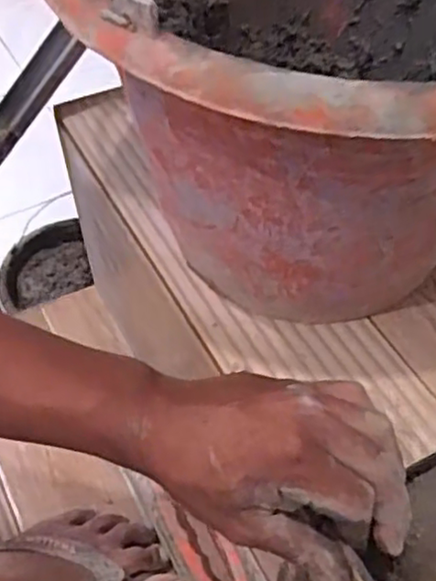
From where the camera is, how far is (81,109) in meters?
0.562

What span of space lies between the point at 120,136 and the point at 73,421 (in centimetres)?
28.4

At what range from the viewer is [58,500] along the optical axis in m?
0.575

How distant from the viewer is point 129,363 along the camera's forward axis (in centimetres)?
36.1

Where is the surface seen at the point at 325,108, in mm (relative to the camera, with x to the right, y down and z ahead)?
(38, -64, 245)

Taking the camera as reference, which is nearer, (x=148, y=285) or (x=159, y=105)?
(x=159, y=105)

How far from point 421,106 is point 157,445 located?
192 millimetres

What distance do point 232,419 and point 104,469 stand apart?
0.971 feet

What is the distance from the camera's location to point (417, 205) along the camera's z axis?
32.1cm

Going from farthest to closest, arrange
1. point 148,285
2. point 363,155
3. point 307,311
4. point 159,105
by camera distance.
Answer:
point 148,285 → point 307,311 → point 159,105 → point 363,155

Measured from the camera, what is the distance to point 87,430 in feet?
1.068

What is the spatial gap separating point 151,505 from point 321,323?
0.763 ft

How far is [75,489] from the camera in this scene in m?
0.579

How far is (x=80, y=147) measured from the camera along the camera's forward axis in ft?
1.799

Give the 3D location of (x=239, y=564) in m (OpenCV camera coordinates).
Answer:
(0.017, 0.217, 0.509)

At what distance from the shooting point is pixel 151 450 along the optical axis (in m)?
0.325

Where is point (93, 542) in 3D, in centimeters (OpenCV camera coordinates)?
(-9.7, 19.8, 50.7)

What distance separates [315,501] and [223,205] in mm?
155

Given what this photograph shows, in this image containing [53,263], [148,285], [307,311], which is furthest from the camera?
[53,263]

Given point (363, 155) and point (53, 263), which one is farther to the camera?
point (53, 263)

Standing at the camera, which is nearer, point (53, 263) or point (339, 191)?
point (339, 191)

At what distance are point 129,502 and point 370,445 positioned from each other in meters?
0.314

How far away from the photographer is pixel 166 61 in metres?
0.257
